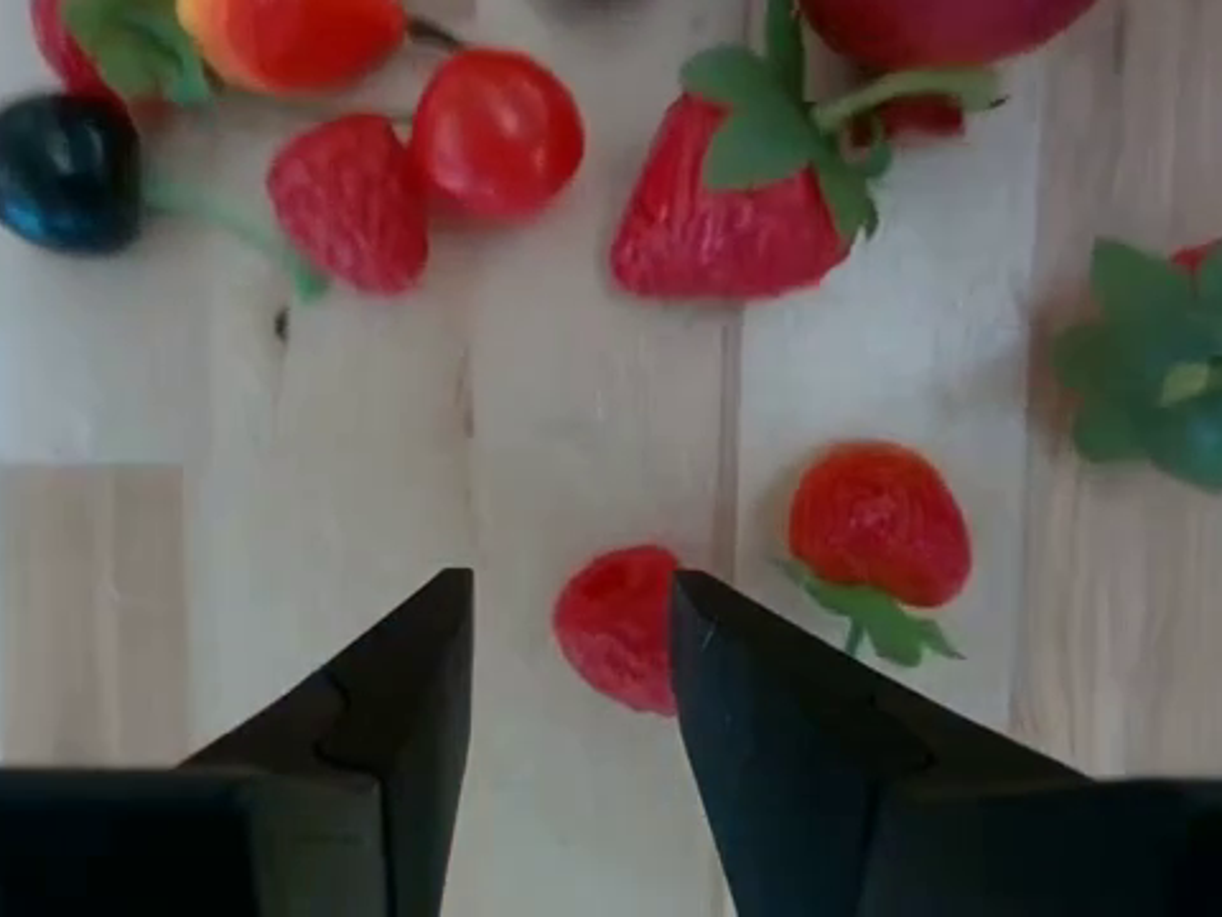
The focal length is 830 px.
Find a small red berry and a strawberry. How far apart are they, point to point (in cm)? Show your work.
Small red berry: pixel (619, 627), depth ~ 12.7 cm
Strawberry: pixel (877, 533), depth ~ 12.6 cm
Offset across the image ~ 4.2 cm
Depth offset = 12.7 - 12.6 = 0.1 cm
Total distance = sqrt(offset across the image**2 + depth offset**2) = sqrt(4.2**2 + 0.1**2) = 4.2 cm
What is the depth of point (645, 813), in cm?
14.0
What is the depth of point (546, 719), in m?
0.141
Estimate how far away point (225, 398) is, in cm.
14.5
